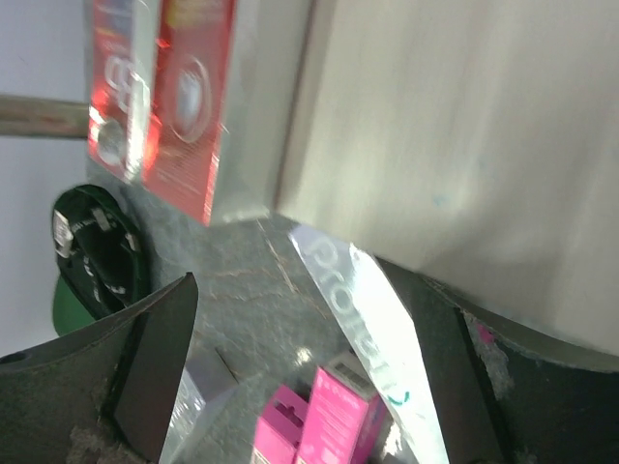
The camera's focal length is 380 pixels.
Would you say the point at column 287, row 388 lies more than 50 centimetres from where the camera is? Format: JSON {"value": false}
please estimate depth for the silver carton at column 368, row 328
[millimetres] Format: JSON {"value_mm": 198}
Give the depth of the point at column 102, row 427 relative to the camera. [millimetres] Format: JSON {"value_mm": 81}
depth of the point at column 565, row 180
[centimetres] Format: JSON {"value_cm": 11.1}
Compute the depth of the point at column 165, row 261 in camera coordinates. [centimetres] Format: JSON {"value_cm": 40.5}
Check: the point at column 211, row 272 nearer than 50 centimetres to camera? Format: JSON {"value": true}
